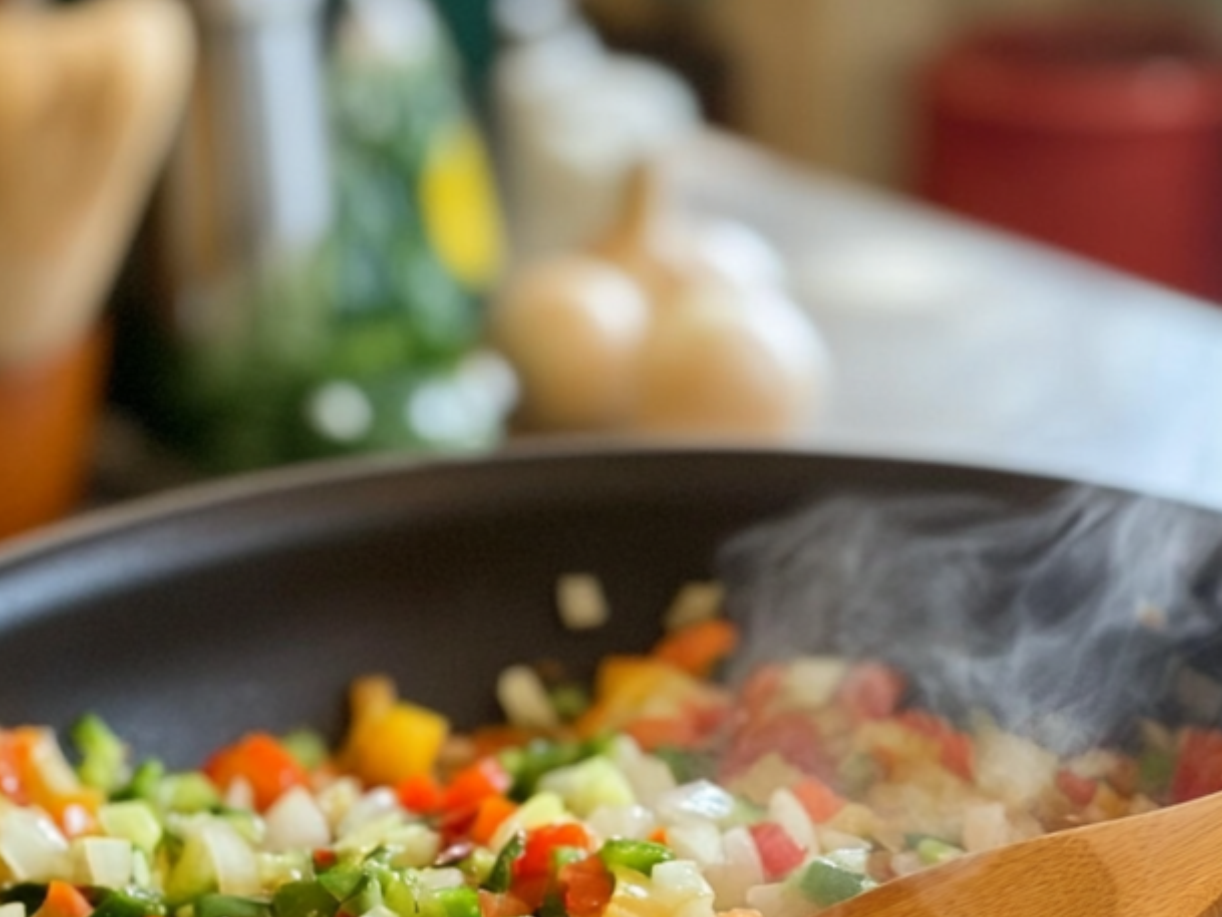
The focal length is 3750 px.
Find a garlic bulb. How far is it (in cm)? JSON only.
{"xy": [683, 245], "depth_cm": 105.5}
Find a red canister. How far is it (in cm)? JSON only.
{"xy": [1100, 147], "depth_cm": 168.0}
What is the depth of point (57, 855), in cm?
74.5
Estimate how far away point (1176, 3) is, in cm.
184.4
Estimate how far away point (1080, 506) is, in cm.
78.4
